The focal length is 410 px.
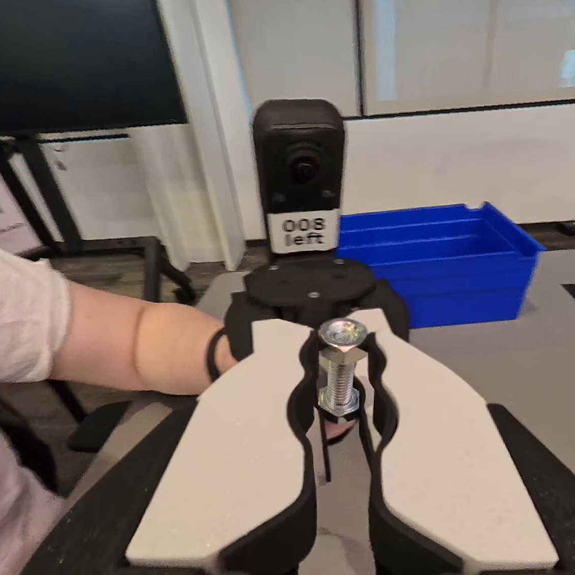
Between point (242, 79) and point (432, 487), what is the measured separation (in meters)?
3.046

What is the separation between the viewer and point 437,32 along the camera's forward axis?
2.579m

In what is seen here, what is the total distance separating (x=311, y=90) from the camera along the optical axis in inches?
110.02

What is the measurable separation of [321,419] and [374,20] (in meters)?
2.938

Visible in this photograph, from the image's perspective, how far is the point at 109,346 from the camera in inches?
16.95

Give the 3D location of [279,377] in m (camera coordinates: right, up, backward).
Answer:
(-0.002, -0.023, -0.100)

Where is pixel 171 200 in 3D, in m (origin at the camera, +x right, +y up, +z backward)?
(-0.705, 0.501, -2.882)

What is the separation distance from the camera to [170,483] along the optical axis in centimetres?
7.2

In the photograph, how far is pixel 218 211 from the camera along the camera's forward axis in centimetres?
271.2

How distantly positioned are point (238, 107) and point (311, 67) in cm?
50.4

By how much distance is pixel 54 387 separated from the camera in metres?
0.898

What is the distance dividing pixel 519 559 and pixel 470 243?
0.686 m

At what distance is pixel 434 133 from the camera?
106.85 inches

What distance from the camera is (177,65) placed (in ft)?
7.766

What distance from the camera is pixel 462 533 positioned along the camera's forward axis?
0.056 m

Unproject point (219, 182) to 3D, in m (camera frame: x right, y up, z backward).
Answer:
(-0.389, 0.602, -2.779)
